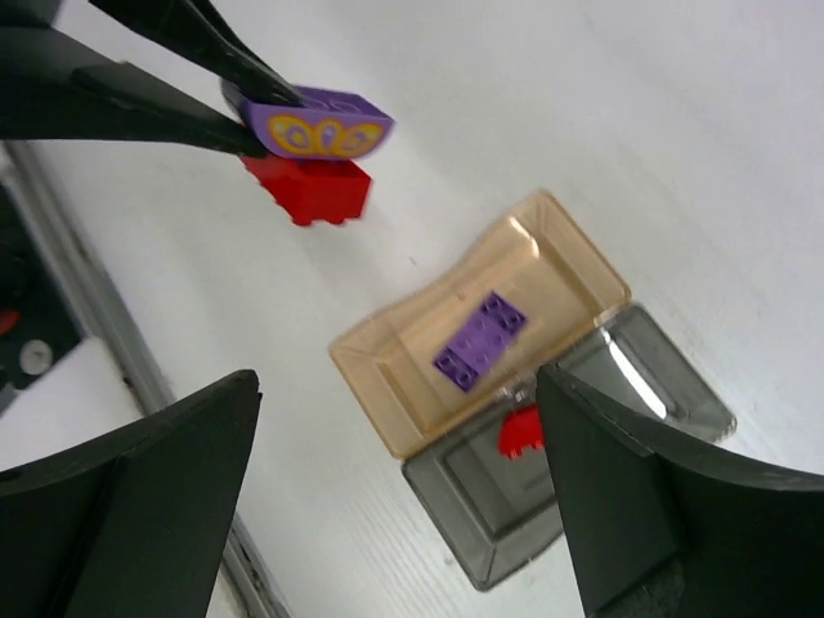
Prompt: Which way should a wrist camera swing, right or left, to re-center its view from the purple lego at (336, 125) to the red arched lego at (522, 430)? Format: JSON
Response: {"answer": "right"}

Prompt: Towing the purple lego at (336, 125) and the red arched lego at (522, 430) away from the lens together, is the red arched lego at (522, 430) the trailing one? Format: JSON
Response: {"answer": "no"}

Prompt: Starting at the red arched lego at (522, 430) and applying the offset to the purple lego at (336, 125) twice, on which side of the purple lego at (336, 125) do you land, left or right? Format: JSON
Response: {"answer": "left"}

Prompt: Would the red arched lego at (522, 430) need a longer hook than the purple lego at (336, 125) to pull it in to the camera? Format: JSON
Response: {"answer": "yes"}

